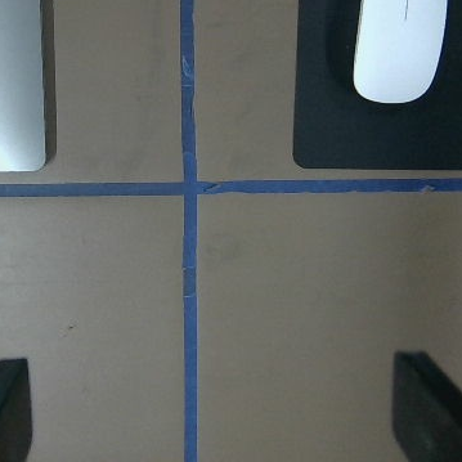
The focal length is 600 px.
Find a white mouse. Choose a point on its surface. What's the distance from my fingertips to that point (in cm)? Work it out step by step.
Where the fingertips would meet: at (207, 368), depth ≈ 16.0 cm
White mouse: at (402, 18), depth ≈ 40.8 cm
Forward = object depth - fingertip depth = 40.8 - 16.0 = 24.8 cm
Right of the fingertips ≈ 15.1 cm
Down from the fingertips ≈ -14.9 cm
Total distance = √(forward² + right² + down²) = √(24.8² + 15.1² + (-14.9)²) = 32.6 cm
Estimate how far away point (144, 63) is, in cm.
43.8
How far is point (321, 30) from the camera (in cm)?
43.2
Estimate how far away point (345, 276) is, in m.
0.46
